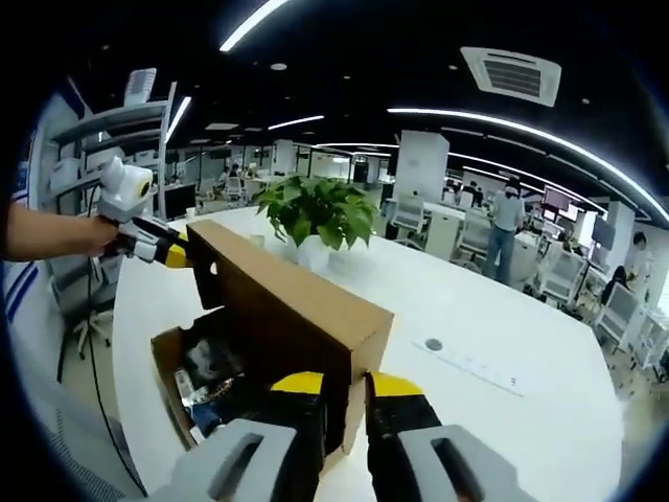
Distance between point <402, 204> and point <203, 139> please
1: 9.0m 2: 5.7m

2

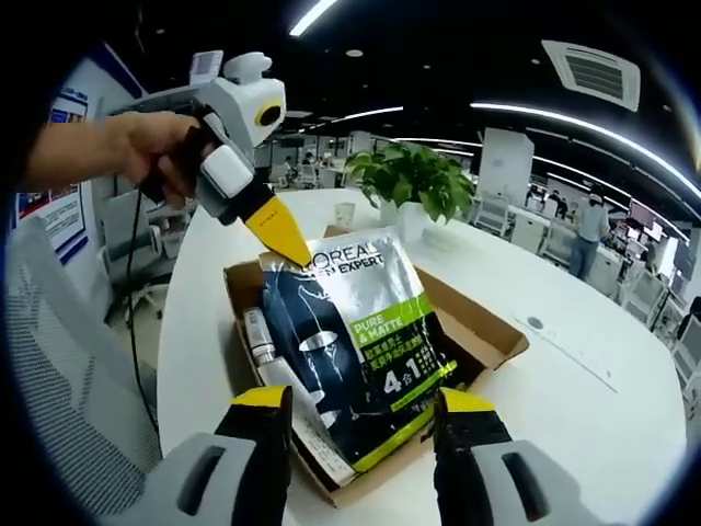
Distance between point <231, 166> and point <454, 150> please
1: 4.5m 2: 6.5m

2

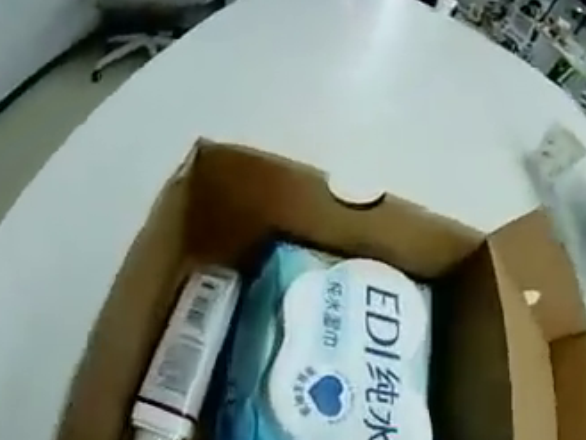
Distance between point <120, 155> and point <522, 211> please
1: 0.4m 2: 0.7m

1

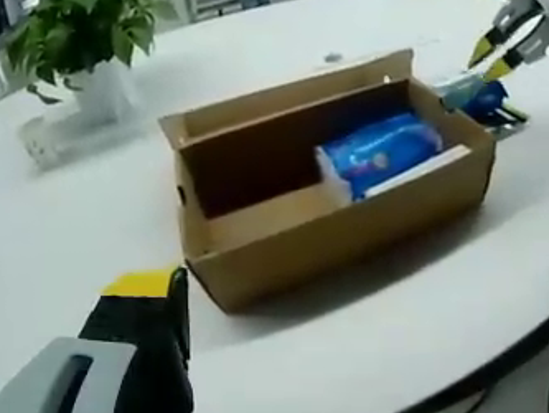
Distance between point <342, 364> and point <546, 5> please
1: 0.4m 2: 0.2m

1

